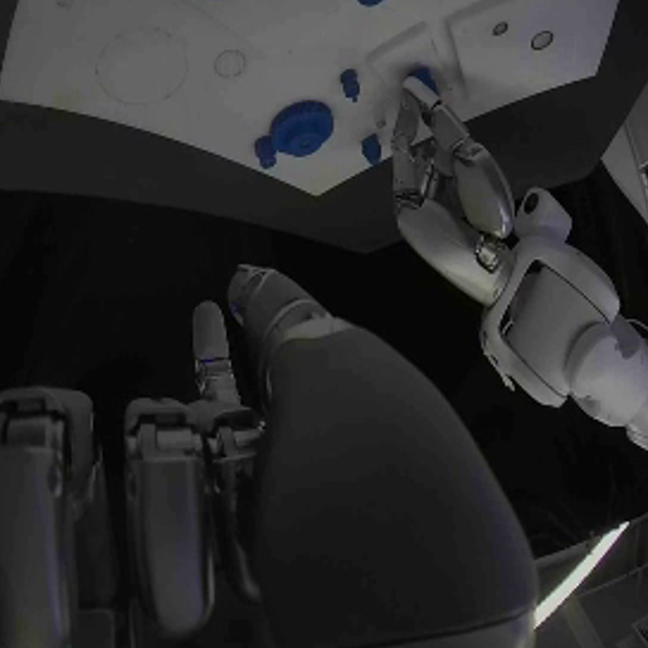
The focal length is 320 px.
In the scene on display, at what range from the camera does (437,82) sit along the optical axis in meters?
0.265

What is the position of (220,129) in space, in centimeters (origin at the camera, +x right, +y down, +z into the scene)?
(-9.2, -14.6, 26.9)

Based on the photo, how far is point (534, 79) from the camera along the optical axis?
26.9cm

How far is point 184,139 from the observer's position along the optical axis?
0.865 feet

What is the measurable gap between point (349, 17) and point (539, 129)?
0.348 m

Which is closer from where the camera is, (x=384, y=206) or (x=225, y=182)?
(x=225, y=182)

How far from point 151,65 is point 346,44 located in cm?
14.3

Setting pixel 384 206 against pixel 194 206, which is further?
pixel 384 206

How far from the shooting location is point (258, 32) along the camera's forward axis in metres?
0.172

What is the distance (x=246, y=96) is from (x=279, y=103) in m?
0.033

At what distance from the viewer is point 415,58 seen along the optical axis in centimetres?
23.1

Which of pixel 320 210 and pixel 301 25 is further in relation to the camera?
pixel 320 210

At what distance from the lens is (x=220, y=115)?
0.826 ft

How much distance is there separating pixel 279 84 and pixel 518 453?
110.0cm

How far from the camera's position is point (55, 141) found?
0.191 metres

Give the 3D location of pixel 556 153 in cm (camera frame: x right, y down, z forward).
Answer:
(40.3, -24.4, 45.4)

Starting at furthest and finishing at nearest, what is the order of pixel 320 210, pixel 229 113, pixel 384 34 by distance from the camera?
1. pixel 320 210
2. pixel 229 113
3. pixel 384 34

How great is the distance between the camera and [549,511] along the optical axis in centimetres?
94.7

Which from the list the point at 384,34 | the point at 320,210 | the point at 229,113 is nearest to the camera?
the point at 384,34

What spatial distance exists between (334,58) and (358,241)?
56.6 cm

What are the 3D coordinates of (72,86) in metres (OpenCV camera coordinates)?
(-0.166, -0.138, 0.156)

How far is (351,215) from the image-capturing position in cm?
60.2

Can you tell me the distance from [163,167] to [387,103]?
23.2 centimetres
